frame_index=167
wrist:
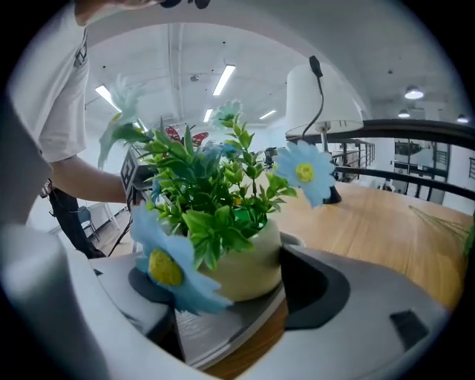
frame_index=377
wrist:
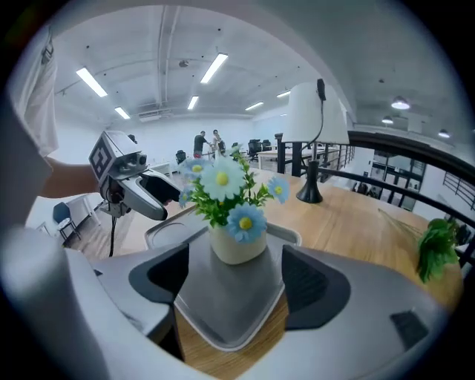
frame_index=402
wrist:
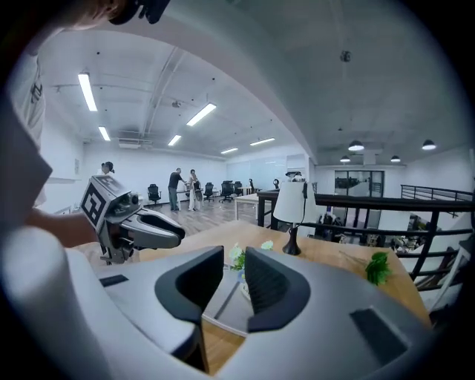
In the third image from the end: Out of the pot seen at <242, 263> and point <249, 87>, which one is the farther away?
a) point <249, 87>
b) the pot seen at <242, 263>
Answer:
a)
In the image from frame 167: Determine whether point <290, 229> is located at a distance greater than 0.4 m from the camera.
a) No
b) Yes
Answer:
a)
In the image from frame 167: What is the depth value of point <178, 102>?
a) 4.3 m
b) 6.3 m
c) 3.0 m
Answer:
c)
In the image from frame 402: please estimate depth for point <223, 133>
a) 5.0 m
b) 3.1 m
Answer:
a)
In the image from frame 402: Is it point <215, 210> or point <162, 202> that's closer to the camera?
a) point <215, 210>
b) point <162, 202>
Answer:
a)
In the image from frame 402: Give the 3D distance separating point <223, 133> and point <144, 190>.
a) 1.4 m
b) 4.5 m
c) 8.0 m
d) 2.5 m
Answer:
b)
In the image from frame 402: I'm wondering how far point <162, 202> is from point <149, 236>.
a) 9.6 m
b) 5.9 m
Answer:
b)
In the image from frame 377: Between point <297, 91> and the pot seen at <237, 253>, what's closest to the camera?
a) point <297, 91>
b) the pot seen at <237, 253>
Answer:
b)
